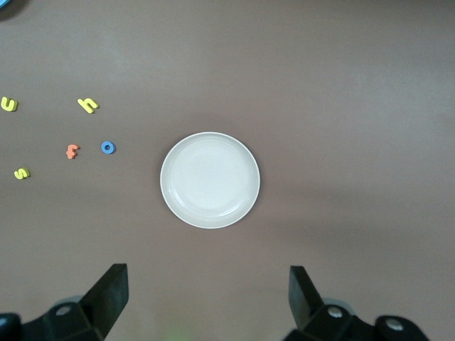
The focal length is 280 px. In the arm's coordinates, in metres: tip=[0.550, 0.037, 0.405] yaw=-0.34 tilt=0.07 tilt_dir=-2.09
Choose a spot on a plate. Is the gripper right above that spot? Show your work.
Plate: pixel (209, 179)
Where the gripper would land: (224, 164)
Offset right in the image: about -0.031 m
Offset up in the image: about -0.031 m
Image right, in the arm's axes = (cos(yaw), sin(yaw)) = (cos(-0.34), sin(-0.34)) = (0.943, -0.333)
Image up, in the arm's axes = (-sin(yaw), cos(yaw)) = (0.333, 0.943)
Move = offset right * image right + offset up * image up = -0.031 * (0.943, -0.333) + (-0.031) * (0.333, 0.943) = (-0.040, -0.019) m
Goal = tip + move = (0.550, 0.037) + (-0.040, -0.019) = (0.510, 0.018) m
Length of the move = sqrt((-0.040)^2 + (-0.019)^2) = 0.044 m
Lined up (within 0.02 m)? 0.044 >= 0.02, so no
